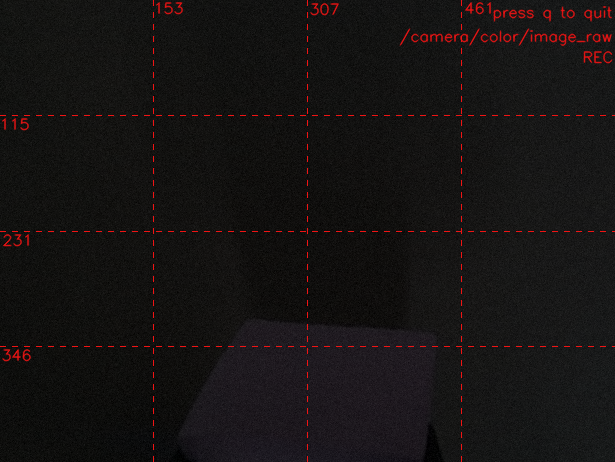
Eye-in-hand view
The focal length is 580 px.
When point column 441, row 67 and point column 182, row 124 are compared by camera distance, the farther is point column 182, row 124.
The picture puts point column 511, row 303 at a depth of 218 millimeters.
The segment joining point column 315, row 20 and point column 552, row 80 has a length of 92 millimeters.
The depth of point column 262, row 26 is 232 millimeters.
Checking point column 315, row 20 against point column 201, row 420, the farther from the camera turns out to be point column 315, row 20.
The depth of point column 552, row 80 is 202 millimeters.
